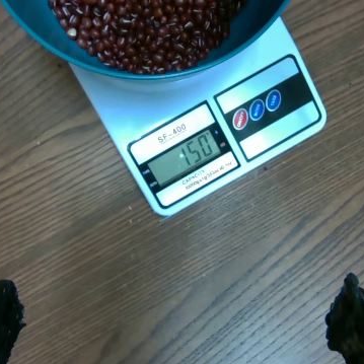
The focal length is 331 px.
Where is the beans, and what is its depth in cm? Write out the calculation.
Location: (131, 24)
Opposite edges: (68, 37), (228, 37)
Span in the image = 228 - 68 = 160 px
Physical span ≈ 10.2 cm
Distance = focal length × physical span / span in the image = 331 × 10.2 / 160 = 21.1 cm
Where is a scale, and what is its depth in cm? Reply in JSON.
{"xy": [206, 128], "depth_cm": 24.2}
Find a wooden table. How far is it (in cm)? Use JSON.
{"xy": [9, 203], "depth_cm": 25.5}
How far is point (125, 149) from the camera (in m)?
0.239
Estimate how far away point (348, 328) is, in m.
0.092
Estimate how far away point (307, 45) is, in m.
0.264
